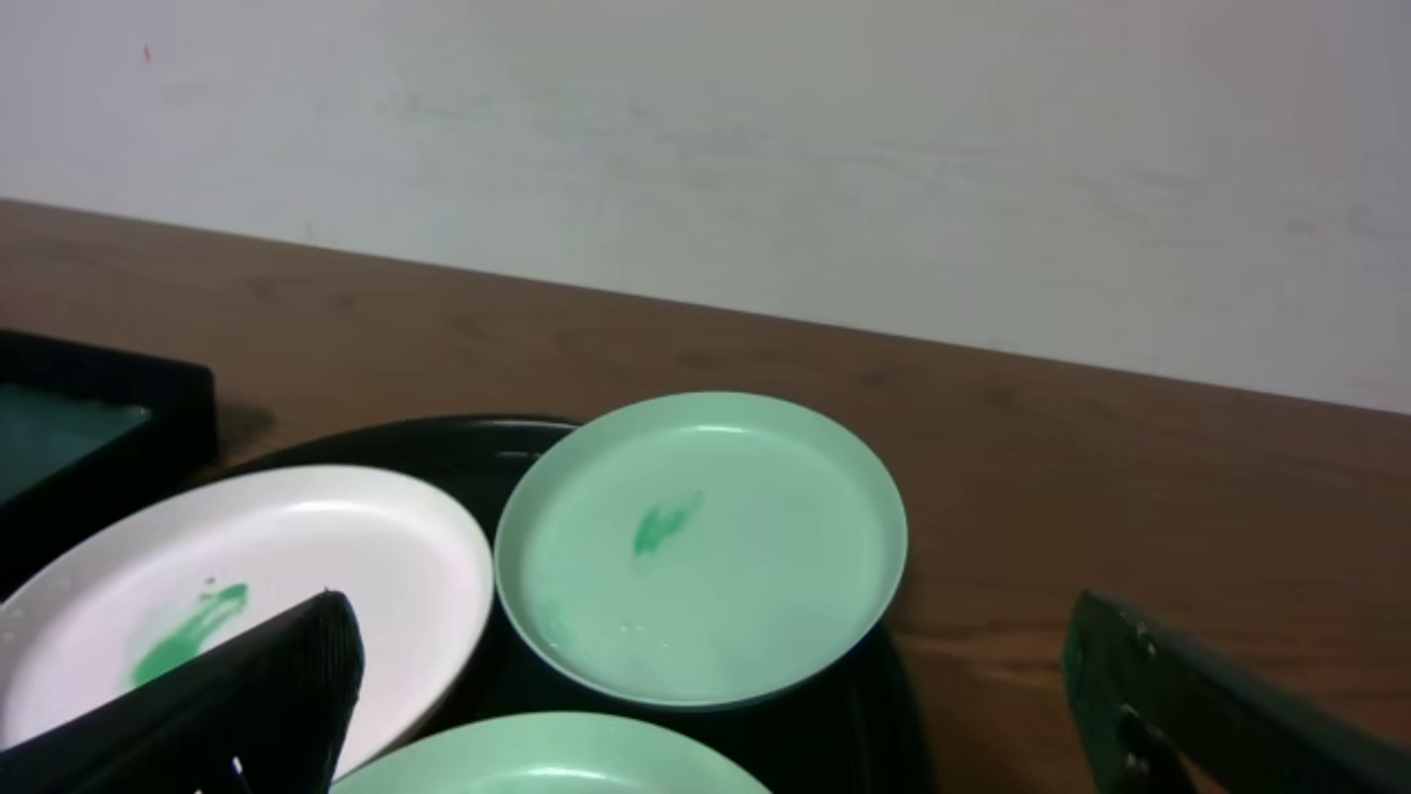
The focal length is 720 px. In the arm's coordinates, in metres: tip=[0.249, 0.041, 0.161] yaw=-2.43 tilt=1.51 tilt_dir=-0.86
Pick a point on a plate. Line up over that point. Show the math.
Plate: at (267, 539)
Where the gripper would land: below the image
Error right in the image ≈ -0.198 m
Error up in the image ≈ 0.193 m
Image right, in the arm's axes = (cos(yaw), sin(yaw)) = (cos(-2.43), sin(-2.43)) = (-0.757, -0.653)
Image up, in the arm's axes = (-sin(yaw), cos(yaw)) = (0.653, -0.757)
Move = error right * image right + error up * image up = -0.198 * (-0.757, -0.653) + 0.193 * (0.653, -0.757) = (0.276, -0.017) m
Target = tip + move = (0.249, 0.041) + (0.276, -0.017) = (0.525, 0.024) m
Length of the move = sqrt(0.276^2 + (-0.017)^2) = 0.277 m
Already lined up (within 0.02 m)? 0.277 >= 0.02, so no
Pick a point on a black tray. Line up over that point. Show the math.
Black tray: at (830, 737)
Where the gripper would land: below the image
Error right in the image ≈ 0.054 m
Error up in the image ≈ 0.108 m
Image right, in the arm's axes = (cos(yaw), sin(yaw)) = (cos(-2.43), sin(-2.43)) = (-0.757, -0.653)
Image up, in the arm's axes = (-sin(yaw), cos(yaw)) = (0.653, -0.757)
Move = error right * image right + error up * image up = 0.054 * (-0.757, -0.653) + 0.108 * (0.653, -0.757) = (0.030, -0.117) m
Target = tip + move = (0.249, 0.041) + (0.030, -0.117) = (0.279, -0.076) m
Length of the move = sqrt(0.030^2 + (-0.117)^2) = 0.121 m
Already lined up (within 0.02 m)? 0.121 >= 0.02, so no
